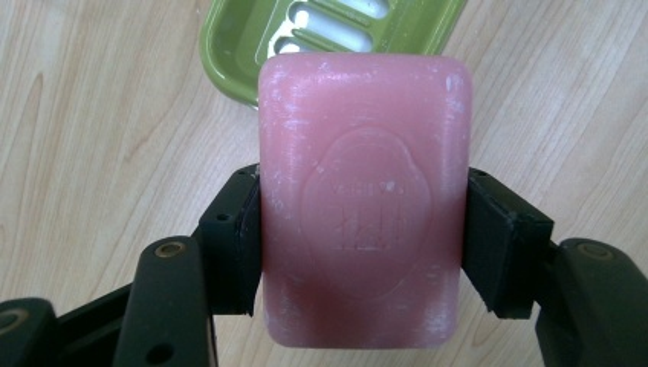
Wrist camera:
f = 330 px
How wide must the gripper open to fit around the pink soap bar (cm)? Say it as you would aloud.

five centimetres

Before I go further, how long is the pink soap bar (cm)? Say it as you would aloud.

seven centimetres

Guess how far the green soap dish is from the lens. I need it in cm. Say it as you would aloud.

fifteen centimetres

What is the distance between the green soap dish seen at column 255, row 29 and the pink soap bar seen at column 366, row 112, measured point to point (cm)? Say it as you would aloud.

eleven centimetres

